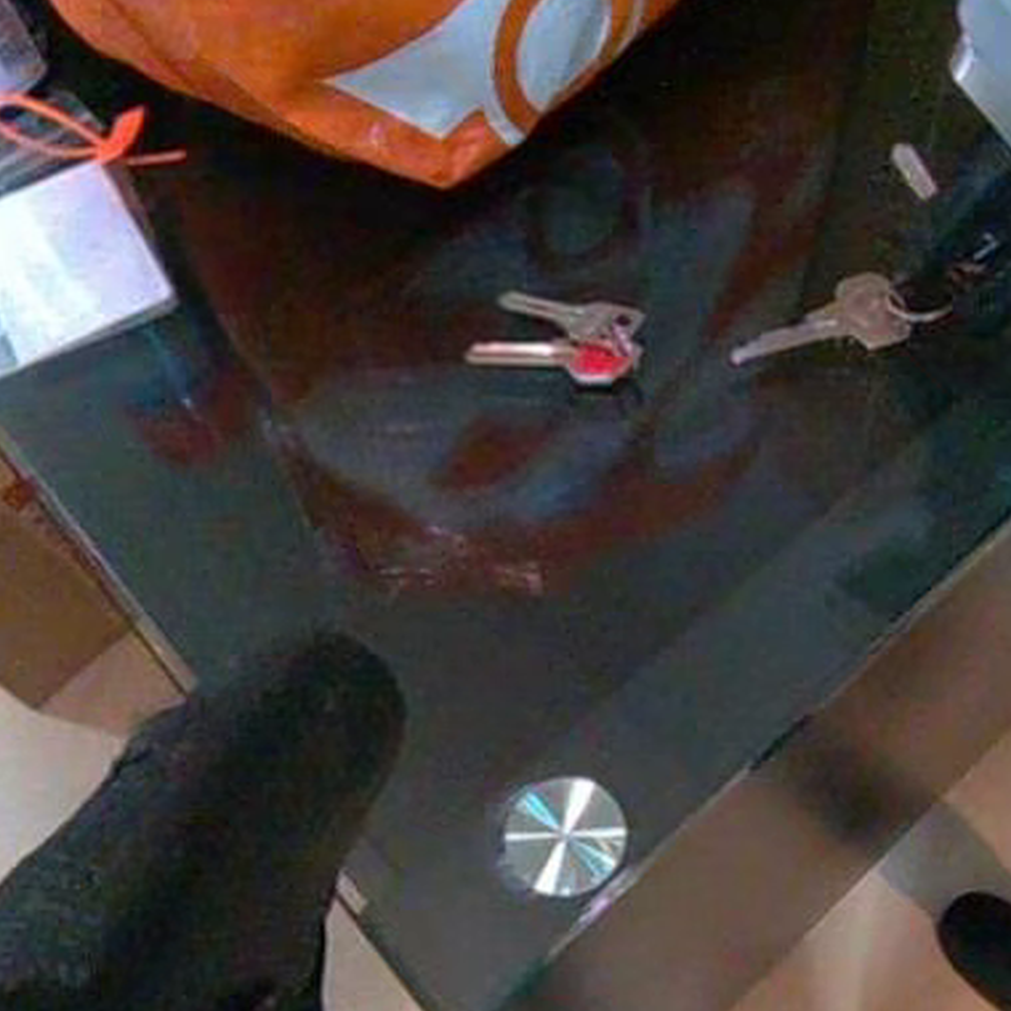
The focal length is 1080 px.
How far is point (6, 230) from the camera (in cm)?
34.2
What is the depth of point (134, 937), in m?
0.063
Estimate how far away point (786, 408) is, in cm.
29.3
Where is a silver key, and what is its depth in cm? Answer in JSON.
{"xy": [591, 320], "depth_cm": 30.9}
